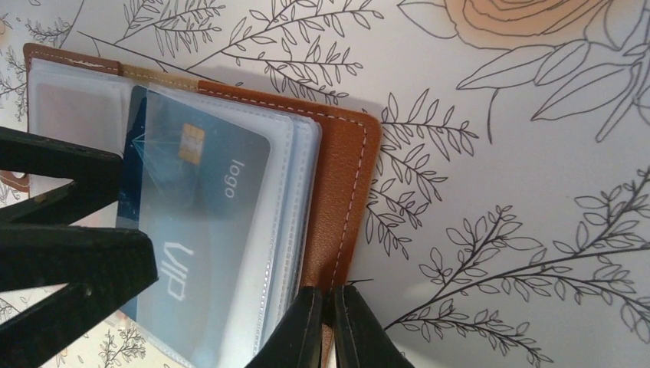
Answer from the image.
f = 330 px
Next: pixel (99, 165) or pixel (36, 316), which is closer to the camera?
[1] pixel (99, 165)
[2] pixel (36, 316)
Answer: 2
Next: pixel (211, 209) or pixel (502, 288), which is closer to the camera?
[1] pixel (502, 288)
[2] pixel (211, 209)
Answer: 1
Let me know the depth of pixel (267, 156).
[1] 0.087m
[2] 0.040m
Answer: 1
how far away is pixel (541, 138) from the camera in this shot
[1] 0.119m
[2] 0.070m
Answer: 2
How far into the scene is pixel (358, 179), counting from the camera?
[1] 0.028m
[2] 0.087m
[3] 0.050m
[4] 0.152m
Answer: 2
How far do you reckon pixel (502, 288) is from pixel (267, 156)?
[1] 0.033m
[2] 0.067m
[3] 0.047m
Answer: 2
